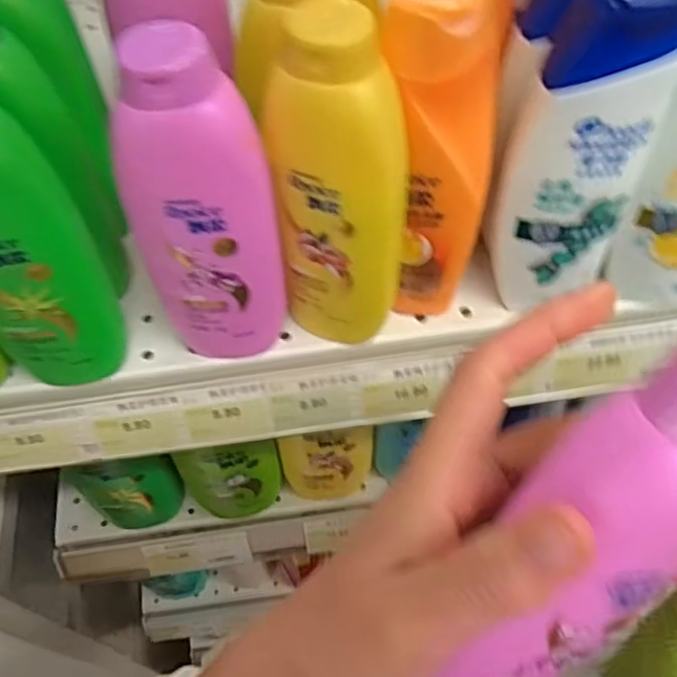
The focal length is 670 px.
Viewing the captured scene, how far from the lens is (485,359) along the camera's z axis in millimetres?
195

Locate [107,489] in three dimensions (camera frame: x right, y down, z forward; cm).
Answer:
(-17.3, 11.4, 48.6)

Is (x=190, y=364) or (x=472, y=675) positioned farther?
(x=190, y=364)

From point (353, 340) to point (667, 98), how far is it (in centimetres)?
17.6

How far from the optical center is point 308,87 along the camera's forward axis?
0.24m

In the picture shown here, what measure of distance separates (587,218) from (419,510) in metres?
0.19

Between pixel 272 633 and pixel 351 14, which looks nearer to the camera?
pixel 272 633

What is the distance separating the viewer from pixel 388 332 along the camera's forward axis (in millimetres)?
364

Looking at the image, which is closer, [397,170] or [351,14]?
[351,14]

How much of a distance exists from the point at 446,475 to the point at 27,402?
0.25 metres

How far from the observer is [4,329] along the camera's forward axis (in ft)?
1.00

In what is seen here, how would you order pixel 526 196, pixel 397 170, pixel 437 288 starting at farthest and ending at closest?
pixel 437 288
pixel 526 196
pixel 397 170

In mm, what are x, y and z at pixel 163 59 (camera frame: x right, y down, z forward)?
(-59, -92, 227)

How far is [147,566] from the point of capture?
0.56m

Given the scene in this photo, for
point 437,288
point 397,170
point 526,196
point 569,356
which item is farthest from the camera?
point 437,288

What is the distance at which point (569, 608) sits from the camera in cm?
17.7

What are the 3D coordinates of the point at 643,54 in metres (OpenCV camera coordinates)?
(0.114, -0.106, 0.261)

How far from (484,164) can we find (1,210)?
19.9 cm

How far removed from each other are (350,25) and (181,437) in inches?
8.79

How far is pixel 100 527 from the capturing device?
55.6 cm

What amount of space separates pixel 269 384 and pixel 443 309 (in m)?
0.10

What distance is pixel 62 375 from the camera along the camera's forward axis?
335 mm

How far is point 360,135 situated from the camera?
0.26 meters
